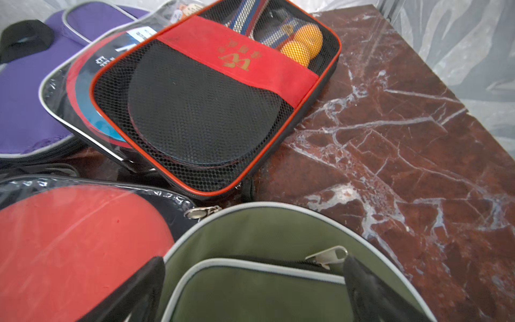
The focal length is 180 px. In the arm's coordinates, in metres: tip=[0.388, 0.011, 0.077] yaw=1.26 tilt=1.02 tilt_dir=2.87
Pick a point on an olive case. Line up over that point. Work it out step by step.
Olive case: pixel (251, 295)
Where the gripper would land: (256, 268)
Gap right in the image ≈ -0.004 m
Gap up in the image ≈ -0.014 m
Image right, in the arm's axes = (cos(yaw), sin(yaw)) = (cos(1.26), sin(1.26)) = (0.306, 0.952)
Image up, in the arm's axes = (-sin(yaw), cos(yaw)) = (-0.952, 0.306)
Move = gap right × image right + gap up × image up = -0.004 × (0.306, 0.952) + (-0.014) × (-0.952, 0.306) = (0.012, -0.008) m
Goal = tip + move = (0.388, 0.011) + (0.012, -0.008) = (0.400, 0.003) m
Length of the move = √(0.012² + (-0.008)²) = 0.014 m
Lined up to begin with (within 0.02 m)? 0.014 < 0.02, so yes
